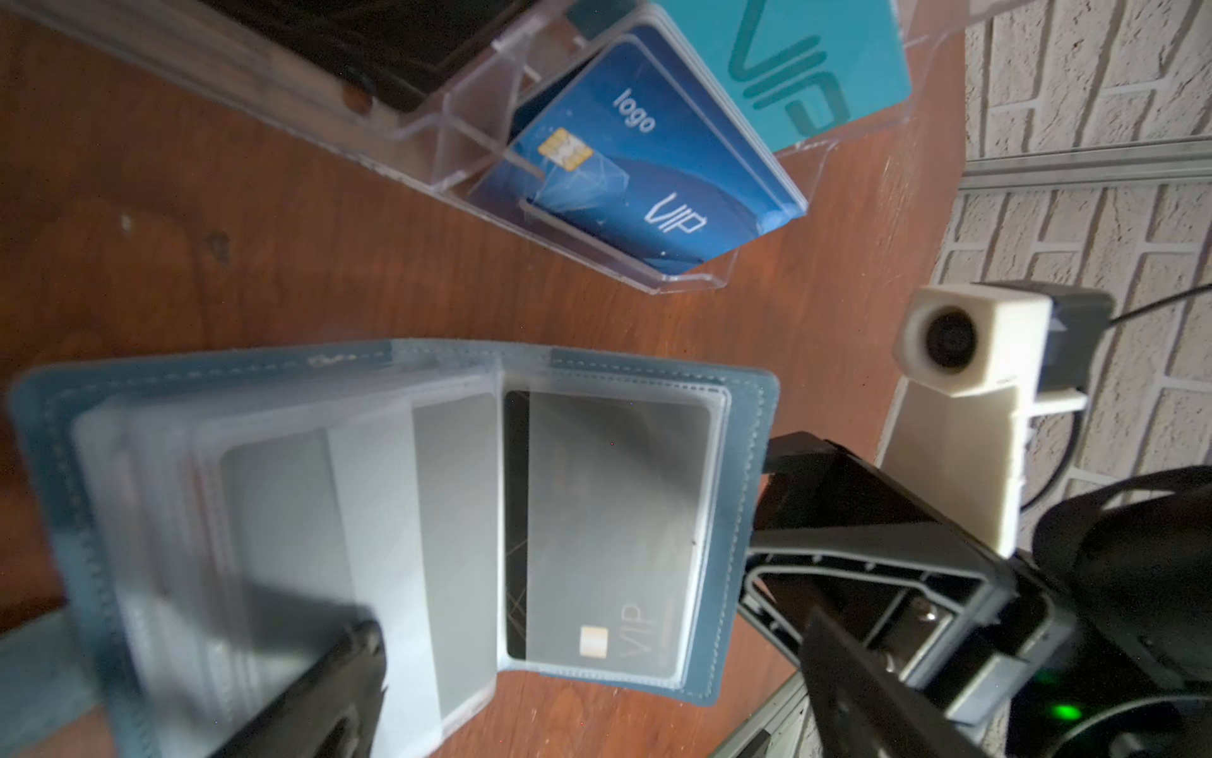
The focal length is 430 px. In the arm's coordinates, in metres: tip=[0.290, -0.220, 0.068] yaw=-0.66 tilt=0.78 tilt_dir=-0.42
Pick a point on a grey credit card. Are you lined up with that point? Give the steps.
Grey credit card: at (616, 525)
Where the gripper would land if it went straight down: (502, 563)
Gap right in the picture ≈ 0.024 m
Gap up in the picture ≈ 0.010 m
Picture right, in the arm's axes = (cos(yaw), sin(yaw)) = (cos(-0.66), sin(-0.66)) = (0.790, -0.613)
Picture up, in the arm's axes = (-sin(yaw), cos(yaw)) = (0.613, 0.790)
Move = gap right × picture right + gap up × picture up = 0.024 × (0.790, -0.613) + 0.010 × (0.613, 0.790) = (0.025, -0.007) m
Target = tip + move = (0.290, -0.220) + (0.025, -0.007) = (0.315, -0.227) m
Distance to move = √(0.025² + (-0.007)²) = 0.026 m
Lined up (within 0.02 m)? 0.026 ≥ 0.02, so no
